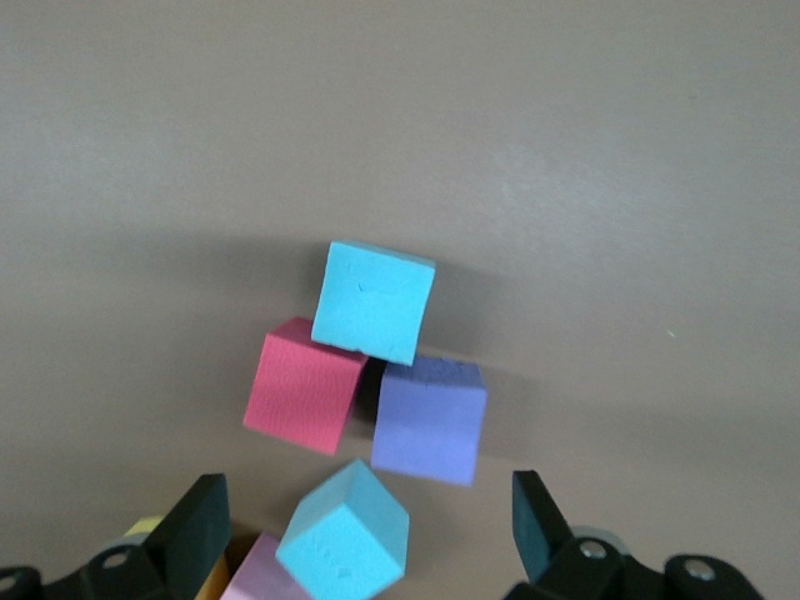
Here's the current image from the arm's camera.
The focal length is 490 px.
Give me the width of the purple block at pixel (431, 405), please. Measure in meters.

0.060 m.

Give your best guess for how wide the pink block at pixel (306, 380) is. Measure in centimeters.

5.9 cm.

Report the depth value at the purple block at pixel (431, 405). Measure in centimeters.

28.4 cm.

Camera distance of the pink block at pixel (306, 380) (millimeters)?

284 mm.

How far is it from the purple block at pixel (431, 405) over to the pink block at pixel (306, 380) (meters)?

0.075 m.

